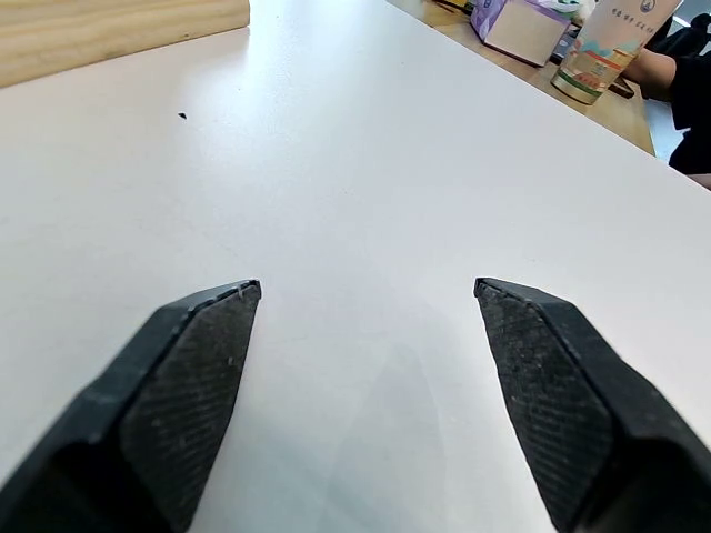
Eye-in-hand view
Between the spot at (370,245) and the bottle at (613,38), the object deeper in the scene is the bottle at (613,38).
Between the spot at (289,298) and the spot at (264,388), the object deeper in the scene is the spot at (289,298).
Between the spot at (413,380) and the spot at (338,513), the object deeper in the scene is the spot at (413,380).
